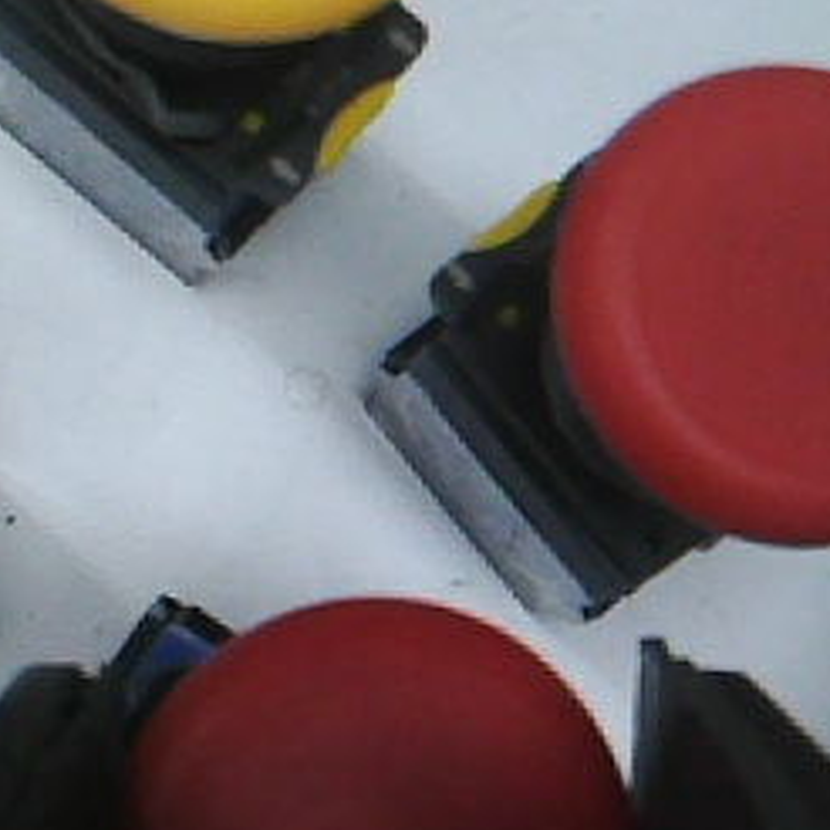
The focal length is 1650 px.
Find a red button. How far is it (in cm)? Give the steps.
Pixel: (791, 281)
Edges: (791, 69), (791, 541)
Apparent span = 541 - 69 = 472 px
True span: about 3.7 cm
Distance = focal length * true span / apparent span = 1650 * 3.7 / 472 = 12.9 cm
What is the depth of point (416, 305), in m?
0.201
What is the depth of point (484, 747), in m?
0.115
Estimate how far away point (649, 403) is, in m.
0.124
